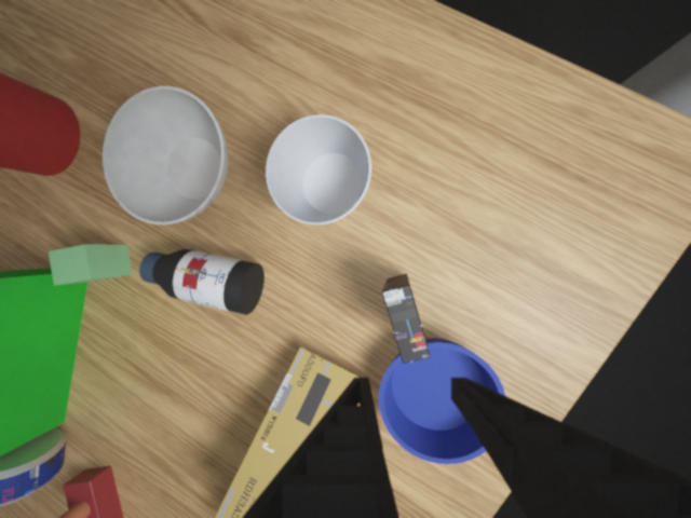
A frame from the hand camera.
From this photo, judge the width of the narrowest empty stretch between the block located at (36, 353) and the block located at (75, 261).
About 1.0 centimetres.
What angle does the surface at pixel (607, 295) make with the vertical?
About 90°.
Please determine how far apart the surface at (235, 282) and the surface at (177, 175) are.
About 13.9 centimetres.
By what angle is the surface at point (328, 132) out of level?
About 77°.
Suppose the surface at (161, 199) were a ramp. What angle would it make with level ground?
About 53°.
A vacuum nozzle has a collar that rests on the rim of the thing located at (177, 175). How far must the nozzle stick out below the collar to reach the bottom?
About 4.5 centimetres.
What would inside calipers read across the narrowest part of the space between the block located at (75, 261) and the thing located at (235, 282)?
About 4.2 centimetres.
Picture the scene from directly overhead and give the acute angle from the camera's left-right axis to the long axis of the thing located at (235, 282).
About 10°.
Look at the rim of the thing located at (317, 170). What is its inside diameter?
About 7.9 centimetres.
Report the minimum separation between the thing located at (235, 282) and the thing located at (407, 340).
About 11.7 centimetres.
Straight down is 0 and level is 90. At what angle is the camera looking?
About 10°.
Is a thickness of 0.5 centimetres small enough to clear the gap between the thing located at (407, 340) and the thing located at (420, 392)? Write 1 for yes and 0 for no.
1
